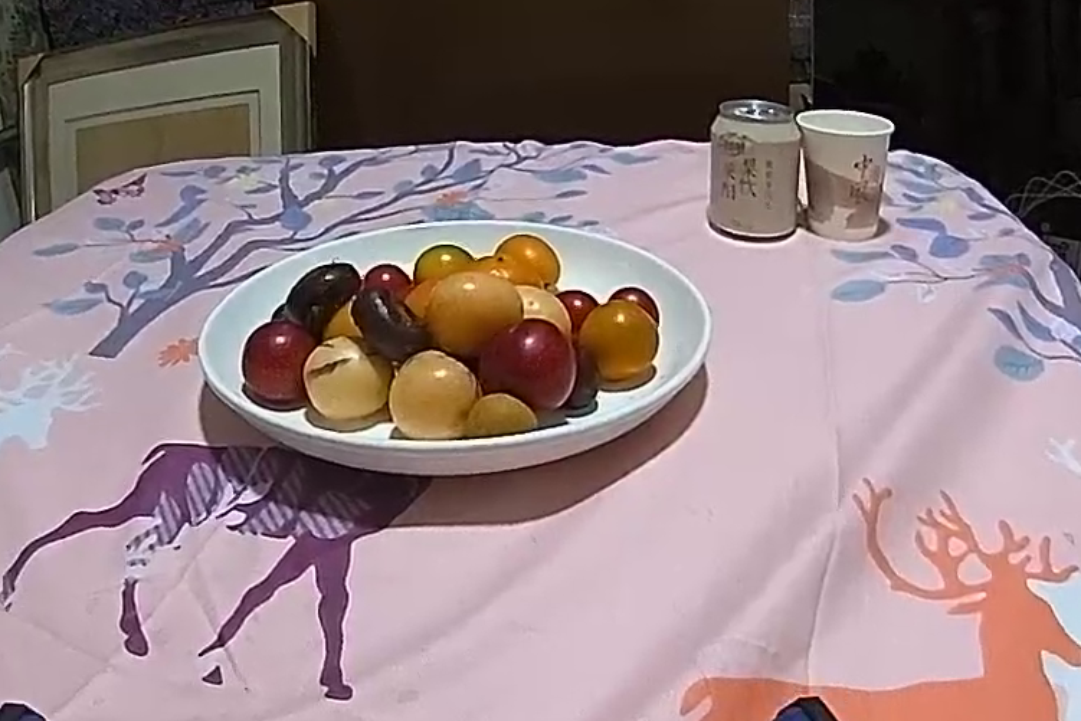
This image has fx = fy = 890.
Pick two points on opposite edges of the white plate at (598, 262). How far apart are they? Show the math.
True size: about 24.8 cm
Edge pixels: (201, 357), (708, 338)
Size in pixels = sqrt((708 - 201)^2 + (357 - 338)^2) = 507 px
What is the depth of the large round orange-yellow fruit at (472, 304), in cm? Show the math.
True size: about 4.2 cm
Edge pixels: (431, 338), (505, 279)
Size in pixels = sqrt((505 - 431)^2 + (338 - 279)^2) = 95 px
Distance = focal length * true size / size in pixels = 890 * 4.2 / 95 = 39.3 cm
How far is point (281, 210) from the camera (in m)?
0.713
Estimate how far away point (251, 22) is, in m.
1.439
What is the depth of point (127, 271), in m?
0.638
